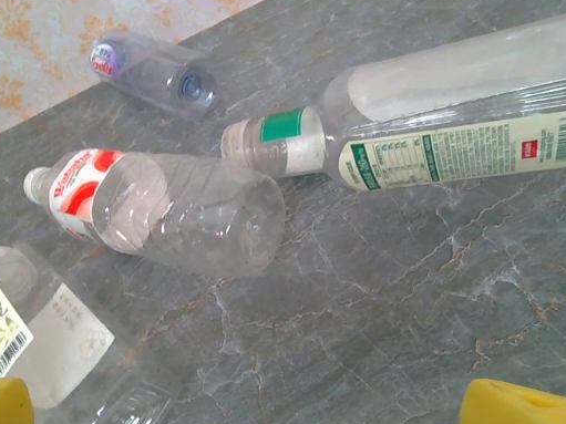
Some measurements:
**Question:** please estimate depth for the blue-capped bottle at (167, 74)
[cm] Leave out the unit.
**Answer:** 34.4

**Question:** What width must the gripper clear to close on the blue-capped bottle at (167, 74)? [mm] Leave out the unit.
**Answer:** 51

